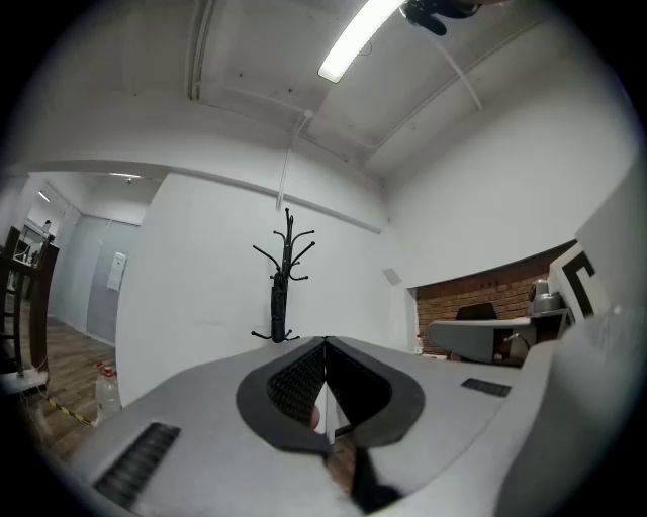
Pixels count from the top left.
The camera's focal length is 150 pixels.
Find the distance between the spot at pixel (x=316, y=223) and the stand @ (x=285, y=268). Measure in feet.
2.6
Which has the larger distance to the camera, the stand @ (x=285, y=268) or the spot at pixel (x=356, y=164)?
spot at pixel (x=356, y=164)
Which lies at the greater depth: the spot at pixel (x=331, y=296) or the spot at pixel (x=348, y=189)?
spot at pixel (x=348, y=189)
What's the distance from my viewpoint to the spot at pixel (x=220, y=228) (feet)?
3.5
